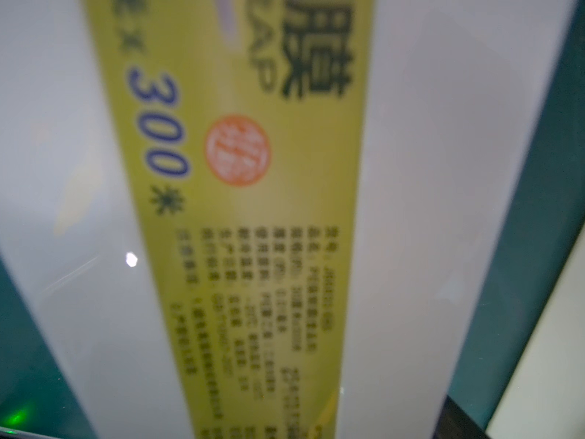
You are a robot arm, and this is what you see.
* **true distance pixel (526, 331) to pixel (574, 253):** 59 millimeters
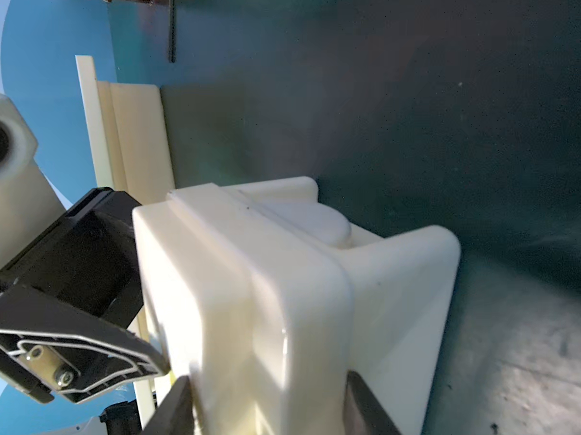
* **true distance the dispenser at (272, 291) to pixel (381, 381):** 55 millimeters
